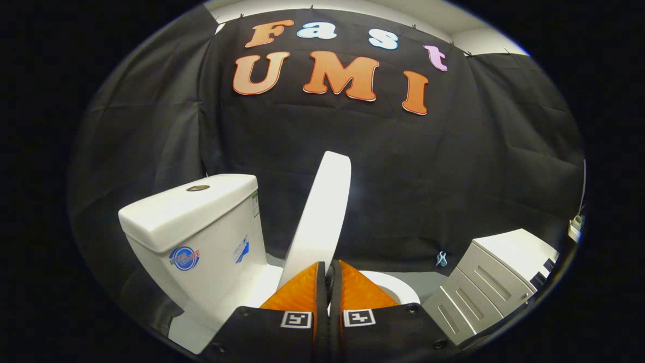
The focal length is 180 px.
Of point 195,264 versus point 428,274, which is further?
point 428,274

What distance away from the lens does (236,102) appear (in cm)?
89.2

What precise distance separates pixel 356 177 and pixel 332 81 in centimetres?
64.0

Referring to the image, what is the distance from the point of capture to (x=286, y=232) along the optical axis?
1093 mm

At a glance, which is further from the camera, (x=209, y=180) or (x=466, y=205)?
(x=466, y=205)

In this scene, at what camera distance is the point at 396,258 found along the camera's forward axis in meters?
1.107

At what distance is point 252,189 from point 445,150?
43.68 inches

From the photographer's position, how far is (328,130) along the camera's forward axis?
0.927m

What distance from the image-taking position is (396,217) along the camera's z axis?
40.78 inches

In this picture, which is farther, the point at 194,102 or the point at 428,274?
the point at 428,274

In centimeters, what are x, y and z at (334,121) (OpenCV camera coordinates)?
(6.4, -37.2, 91.3)

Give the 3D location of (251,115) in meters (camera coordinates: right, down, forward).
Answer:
(-0.408, -0.438, 0.914)

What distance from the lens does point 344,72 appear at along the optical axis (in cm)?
83.3

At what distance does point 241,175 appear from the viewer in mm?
446

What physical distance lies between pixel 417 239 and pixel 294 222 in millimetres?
857

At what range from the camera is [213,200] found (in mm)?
247

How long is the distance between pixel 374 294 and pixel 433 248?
1.400m

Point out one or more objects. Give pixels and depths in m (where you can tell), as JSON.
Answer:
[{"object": "small blue clip", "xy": [441, 258], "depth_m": 1.072}, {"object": "white drawer cabinet", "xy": [493, 276]}, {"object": "flush button", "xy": [197, 188], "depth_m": 0.289}, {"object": "tank", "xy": [191, 228], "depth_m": 0.186}, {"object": "white toilet lid", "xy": [323, 205]}]
